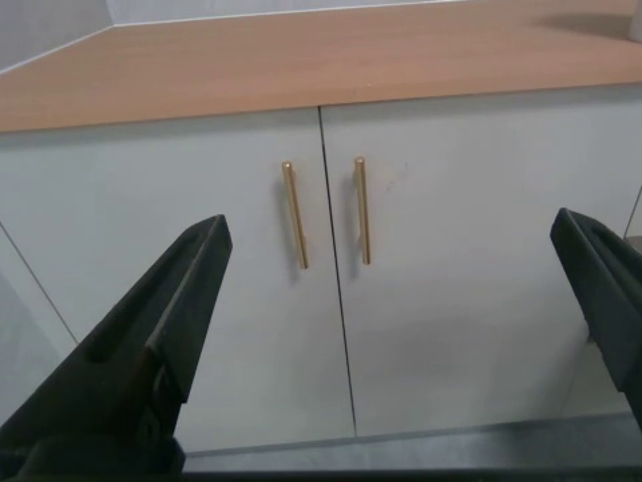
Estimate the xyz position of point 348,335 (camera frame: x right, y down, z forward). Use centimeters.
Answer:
(4.1, 13.8, 64.3)

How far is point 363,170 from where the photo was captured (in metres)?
0.453

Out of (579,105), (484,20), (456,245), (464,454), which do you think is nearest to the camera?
(579,105)

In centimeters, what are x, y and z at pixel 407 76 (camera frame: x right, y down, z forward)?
(8.8, -16.6, 43.8)

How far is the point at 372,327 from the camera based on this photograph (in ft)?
2.079

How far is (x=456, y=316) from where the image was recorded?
622mm

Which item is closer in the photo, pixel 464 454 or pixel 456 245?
pixel 456 245

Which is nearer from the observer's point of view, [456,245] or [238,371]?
[456,245]

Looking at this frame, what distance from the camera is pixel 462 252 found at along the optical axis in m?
0.551

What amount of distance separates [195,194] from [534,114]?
14.77 inches

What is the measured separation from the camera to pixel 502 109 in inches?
17.27

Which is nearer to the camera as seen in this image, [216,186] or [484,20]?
[216,186]

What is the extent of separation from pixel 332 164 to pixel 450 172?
0.435 feet

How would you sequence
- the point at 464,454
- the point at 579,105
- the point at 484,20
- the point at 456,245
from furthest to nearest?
1. the point at 464,454
2. the point at 484,20
3. the point at 456,245
4. the point at 579,105

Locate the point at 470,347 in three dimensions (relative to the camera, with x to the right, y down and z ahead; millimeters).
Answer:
(233, 165, 664)

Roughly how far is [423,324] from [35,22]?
706 millimetres

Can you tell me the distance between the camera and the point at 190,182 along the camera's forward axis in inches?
19.38

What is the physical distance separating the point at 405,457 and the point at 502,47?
74.7cm

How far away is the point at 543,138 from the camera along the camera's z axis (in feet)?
1.503

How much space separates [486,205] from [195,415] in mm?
582

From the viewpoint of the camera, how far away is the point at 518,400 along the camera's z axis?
75.2 cm

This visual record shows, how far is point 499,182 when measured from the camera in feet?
1.613

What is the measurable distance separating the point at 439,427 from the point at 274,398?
0.317 meters
